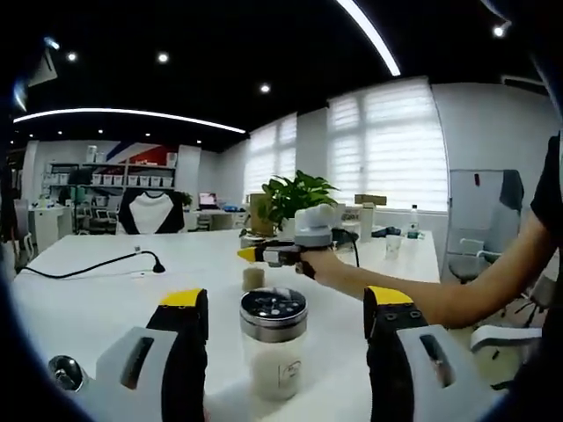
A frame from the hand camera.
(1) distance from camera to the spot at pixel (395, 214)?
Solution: roughly 1.90m
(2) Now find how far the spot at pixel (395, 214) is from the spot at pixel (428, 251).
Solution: roughly 1.36m
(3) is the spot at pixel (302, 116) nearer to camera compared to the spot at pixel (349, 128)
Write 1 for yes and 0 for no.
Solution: 0
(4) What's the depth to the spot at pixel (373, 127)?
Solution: roughly 2.12m
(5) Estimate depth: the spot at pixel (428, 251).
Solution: roughly 0.67m
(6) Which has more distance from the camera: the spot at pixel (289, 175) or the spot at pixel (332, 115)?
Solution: the spot at pixel (289, 175)
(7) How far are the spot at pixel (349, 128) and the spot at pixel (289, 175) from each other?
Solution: roughly 1.34m
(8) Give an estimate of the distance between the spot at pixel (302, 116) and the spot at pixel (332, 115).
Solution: roughly 0.65m
